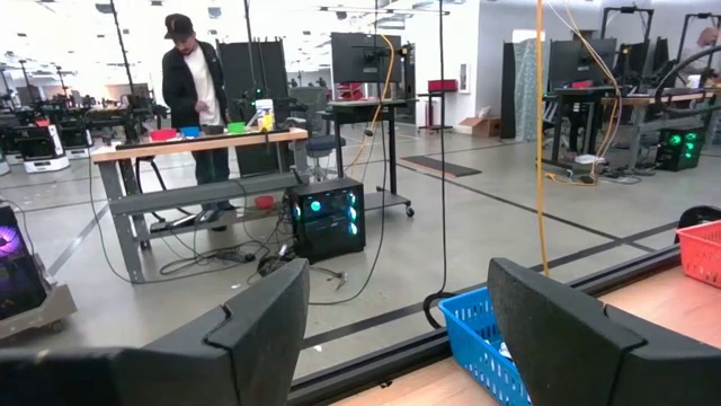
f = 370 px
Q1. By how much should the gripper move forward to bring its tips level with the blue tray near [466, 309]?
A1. 18.9 centimeters.

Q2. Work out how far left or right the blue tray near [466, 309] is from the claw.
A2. 8.6 centimeters to the right.

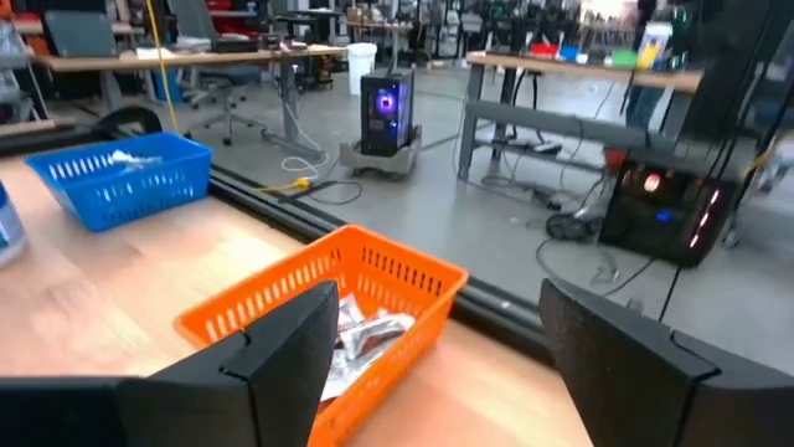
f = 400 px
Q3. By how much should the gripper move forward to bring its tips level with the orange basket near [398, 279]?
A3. 18.1 centimeters.

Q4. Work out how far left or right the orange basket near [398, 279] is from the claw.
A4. 1.0 centimeters to the left.

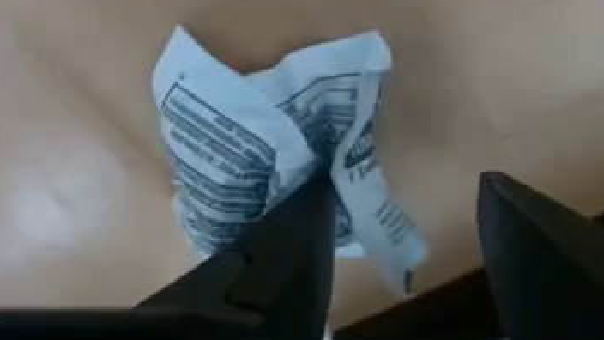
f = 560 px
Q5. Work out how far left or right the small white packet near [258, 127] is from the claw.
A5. 2.7 centimeters to the left.

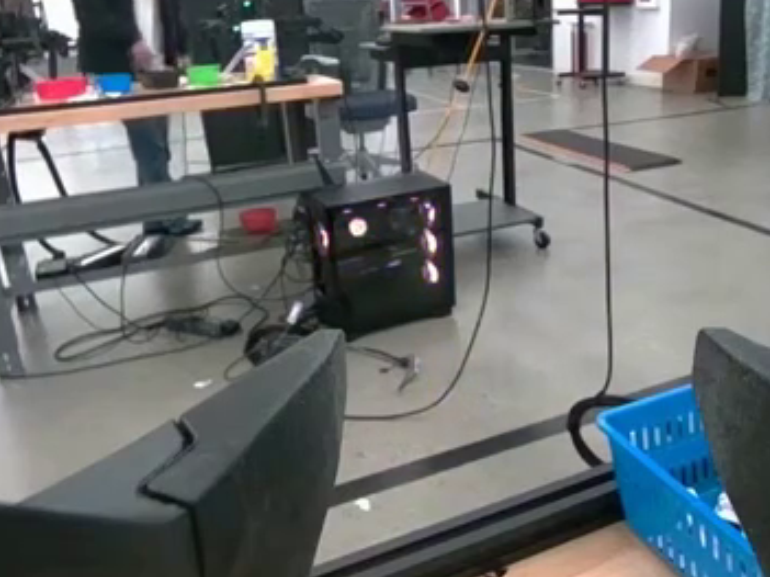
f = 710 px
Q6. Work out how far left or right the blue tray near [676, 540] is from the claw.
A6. 8.1 centimeters to the right.

